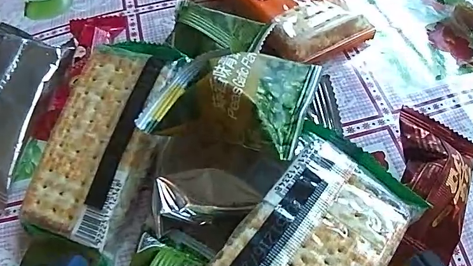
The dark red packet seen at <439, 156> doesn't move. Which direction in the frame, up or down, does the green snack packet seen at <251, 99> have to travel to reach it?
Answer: Down
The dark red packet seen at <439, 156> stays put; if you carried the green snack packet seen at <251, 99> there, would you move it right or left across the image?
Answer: Right
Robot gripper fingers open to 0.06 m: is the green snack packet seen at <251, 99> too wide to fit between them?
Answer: No
